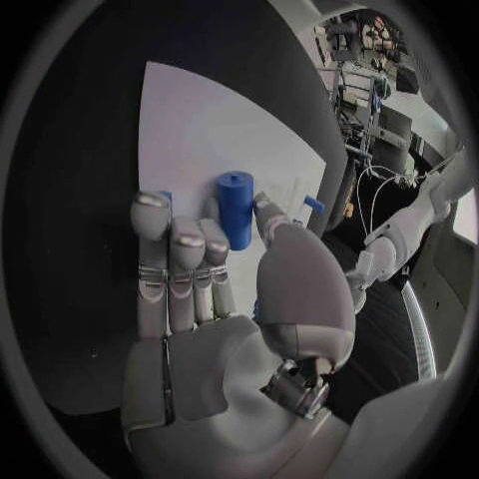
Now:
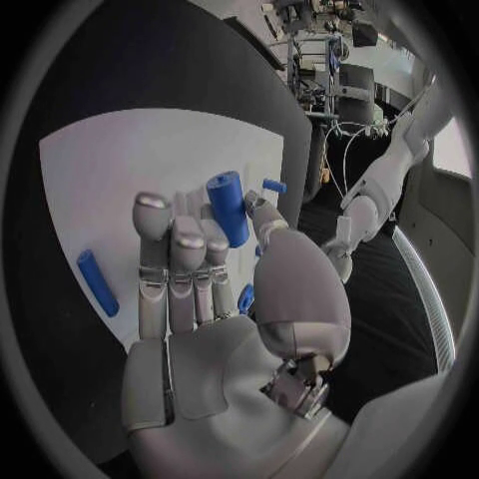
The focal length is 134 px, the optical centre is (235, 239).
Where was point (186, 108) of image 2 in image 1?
[267, 110]
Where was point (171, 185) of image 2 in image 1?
[245, 169]
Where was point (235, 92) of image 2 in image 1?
[300, 111]
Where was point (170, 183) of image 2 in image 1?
[245, 167]
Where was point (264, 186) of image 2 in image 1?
[306, 201]
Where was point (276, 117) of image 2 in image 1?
[324, 143]
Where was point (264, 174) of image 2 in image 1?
[308, 190]
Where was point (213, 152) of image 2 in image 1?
[278, 156]
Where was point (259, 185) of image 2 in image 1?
[302, 199]
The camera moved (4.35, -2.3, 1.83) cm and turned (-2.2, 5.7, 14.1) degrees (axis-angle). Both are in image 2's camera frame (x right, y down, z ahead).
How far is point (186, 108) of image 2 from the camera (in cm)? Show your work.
Same point in image 1: (267, 110)
Lens distortion: too large to triangulate
Estimated depth ≈ 10.5 cm
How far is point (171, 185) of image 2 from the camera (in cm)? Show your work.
Same point in image 1: (245, 169)
Lens distortion: too large to triangulate
Estimated depth ≈ 11.7 cm
